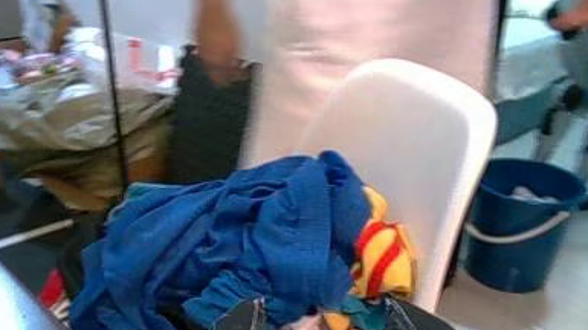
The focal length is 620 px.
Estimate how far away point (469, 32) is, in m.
0.940
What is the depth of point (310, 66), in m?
0.909
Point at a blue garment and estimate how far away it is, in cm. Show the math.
Position in the image: (269, 234)
Opposite edges: (86, 282), (364, 225)
Apparent span = √((364 − 86)² + (282 − 225)²) = 284 px
Physical span ≈ 23.6 cm
Distance = focal length × physical span / apparent span = 620 × 23.6 / 284 = 51.5 cm
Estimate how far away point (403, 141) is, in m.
0.575
